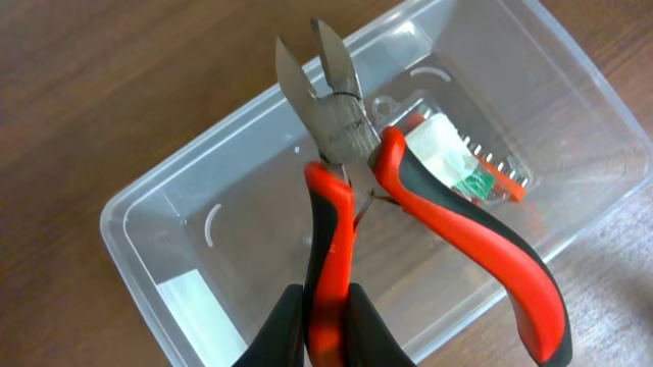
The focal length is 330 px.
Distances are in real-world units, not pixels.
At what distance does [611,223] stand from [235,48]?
39.3 cm

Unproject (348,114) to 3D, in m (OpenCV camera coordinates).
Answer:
(0.005, -0.016, 0.077)

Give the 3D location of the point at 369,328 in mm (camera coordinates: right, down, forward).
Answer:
(9, 29, 66)

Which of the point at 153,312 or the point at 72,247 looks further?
the point at 72,247

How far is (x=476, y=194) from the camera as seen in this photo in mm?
259

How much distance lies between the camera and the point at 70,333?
0.287m

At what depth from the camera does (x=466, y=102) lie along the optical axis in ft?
1.035

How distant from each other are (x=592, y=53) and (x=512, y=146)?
0.128 metres

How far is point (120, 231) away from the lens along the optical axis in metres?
0.207

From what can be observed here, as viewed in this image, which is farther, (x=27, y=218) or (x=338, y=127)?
(x=27, y=218)

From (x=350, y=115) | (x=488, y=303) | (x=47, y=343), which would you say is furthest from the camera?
(x=47, y=343)

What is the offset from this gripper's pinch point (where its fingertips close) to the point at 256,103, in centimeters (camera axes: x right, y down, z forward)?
(-4.4, -8.5, 11.4)

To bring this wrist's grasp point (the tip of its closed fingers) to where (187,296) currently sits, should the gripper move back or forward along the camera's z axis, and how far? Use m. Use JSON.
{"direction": "forward", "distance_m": 0.138}

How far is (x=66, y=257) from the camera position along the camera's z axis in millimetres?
295

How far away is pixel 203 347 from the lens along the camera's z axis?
0.213m

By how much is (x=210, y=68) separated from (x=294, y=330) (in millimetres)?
304

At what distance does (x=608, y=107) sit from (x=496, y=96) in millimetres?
109

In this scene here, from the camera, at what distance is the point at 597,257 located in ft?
0.987

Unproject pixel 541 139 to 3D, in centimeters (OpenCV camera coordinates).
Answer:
(20.1, -4.2, 30.9)

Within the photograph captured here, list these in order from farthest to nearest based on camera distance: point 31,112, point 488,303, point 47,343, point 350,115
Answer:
point 31,112, point 47,343, point 488,303, point 350,115

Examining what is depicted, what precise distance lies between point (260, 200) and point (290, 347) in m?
0.245

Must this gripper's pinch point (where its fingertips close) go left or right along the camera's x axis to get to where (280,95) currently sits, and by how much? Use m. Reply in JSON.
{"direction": "left", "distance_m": 0.030}

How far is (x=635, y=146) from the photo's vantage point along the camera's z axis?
0.212m

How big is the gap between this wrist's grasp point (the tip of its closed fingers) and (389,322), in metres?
0.223

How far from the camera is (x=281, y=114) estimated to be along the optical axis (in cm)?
24.0

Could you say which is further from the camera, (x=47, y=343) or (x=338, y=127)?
(x=47, y=343)

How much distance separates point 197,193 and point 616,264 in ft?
1.241
